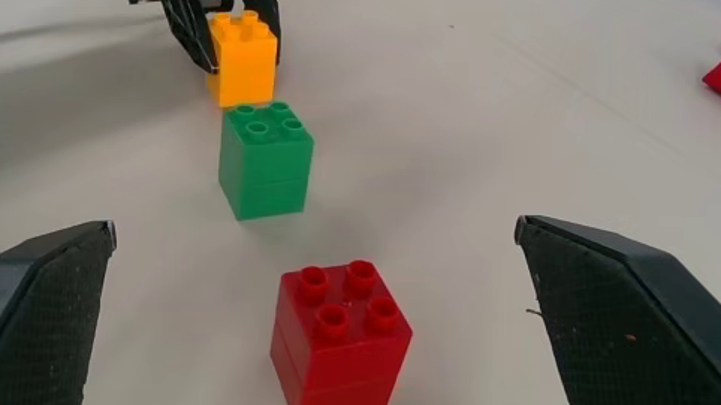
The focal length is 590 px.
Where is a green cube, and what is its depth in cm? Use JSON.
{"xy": [265, 144], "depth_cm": 24.1}
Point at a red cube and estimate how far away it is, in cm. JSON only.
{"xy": [341, 331], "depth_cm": 16.5}
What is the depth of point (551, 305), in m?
0.094
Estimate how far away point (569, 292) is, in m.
0.087
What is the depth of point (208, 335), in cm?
20.7
